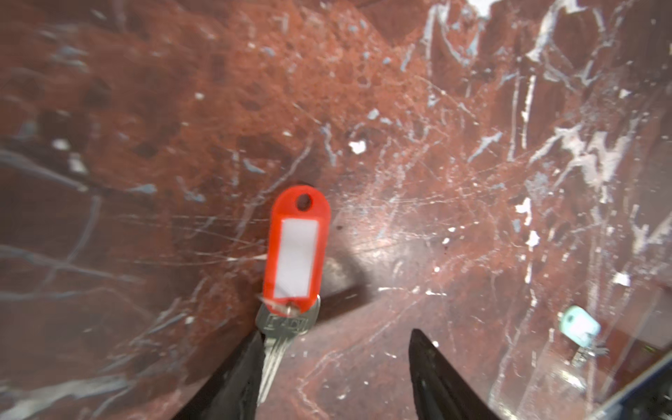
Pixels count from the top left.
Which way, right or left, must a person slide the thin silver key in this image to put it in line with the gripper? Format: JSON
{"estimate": "right"}

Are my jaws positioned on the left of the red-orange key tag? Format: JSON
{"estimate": false}

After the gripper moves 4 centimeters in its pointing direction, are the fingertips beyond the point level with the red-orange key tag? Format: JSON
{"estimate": true}

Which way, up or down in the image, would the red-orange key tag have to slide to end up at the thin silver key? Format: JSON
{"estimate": "down"}

